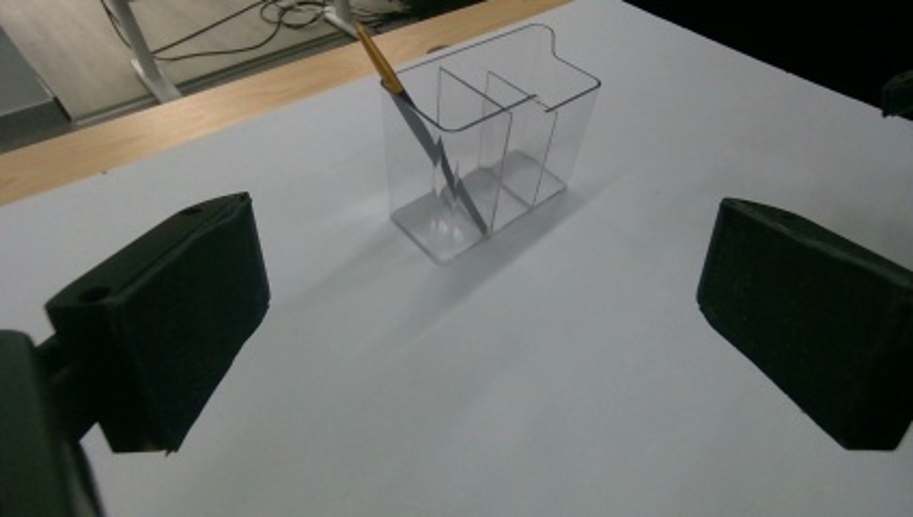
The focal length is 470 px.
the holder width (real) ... 14.4 cm
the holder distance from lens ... 24.8 cm
